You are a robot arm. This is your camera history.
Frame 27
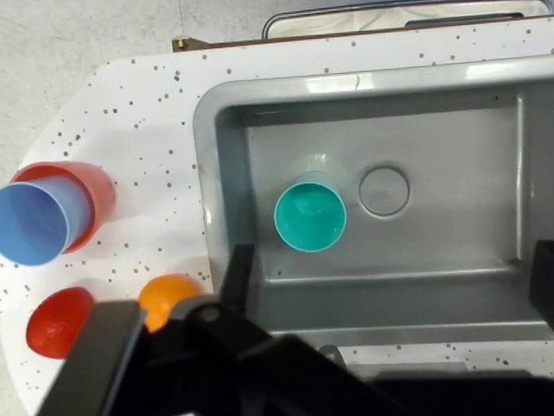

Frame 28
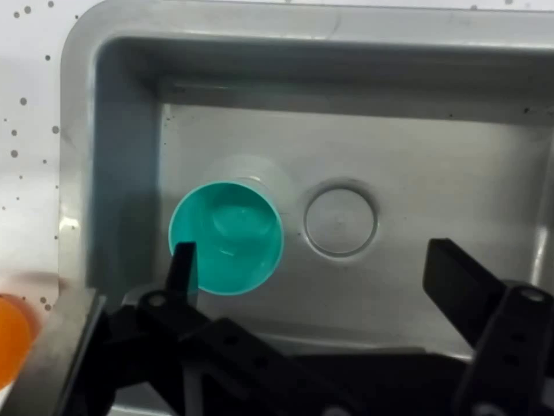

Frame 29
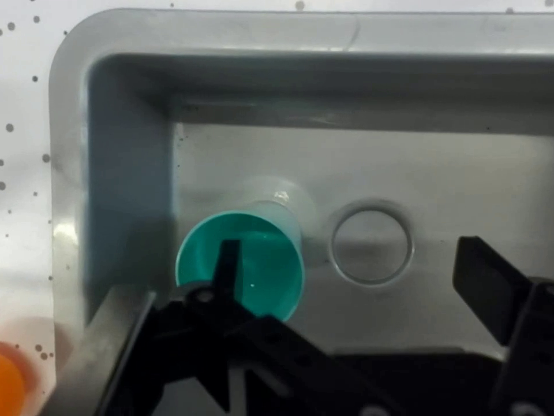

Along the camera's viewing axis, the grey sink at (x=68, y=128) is 6.1 in out.
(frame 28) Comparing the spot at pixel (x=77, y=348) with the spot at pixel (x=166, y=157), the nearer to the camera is the spot at pixel (x=77, y=348).
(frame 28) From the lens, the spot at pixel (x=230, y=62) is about 7.7 in away.
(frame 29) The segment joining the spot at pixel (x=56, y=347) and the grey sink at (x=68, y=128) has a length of 3.3 in.
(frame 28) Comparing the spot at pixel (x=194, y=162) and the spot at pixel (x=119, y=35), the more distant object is the spot at pixel (x=194, y=162).
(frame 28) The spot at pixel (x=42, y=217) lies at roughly 7.0 in from the camera.
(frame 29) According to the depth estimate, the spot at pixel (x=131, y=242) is 7.5 in from the camera.
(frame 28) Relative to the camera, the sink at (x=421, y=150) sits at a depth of 9.1 in.
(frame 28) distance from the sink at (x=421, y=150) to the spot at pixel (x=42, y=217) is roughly 7.4 in
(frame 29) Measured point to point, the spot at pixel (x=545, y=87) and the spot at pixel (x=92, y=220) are 7.2 in apart.
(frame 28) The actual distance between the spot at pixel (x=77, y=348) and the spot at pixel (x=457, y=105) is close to 8.3 in.
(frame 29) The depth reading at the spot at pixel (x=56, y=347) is 6.5 in.
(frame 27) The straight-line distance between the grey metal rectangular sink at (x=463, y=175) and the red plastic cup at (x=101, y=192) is 10.2 in.
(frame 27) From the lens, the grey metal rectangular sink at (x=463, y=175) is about 15.0 in away.
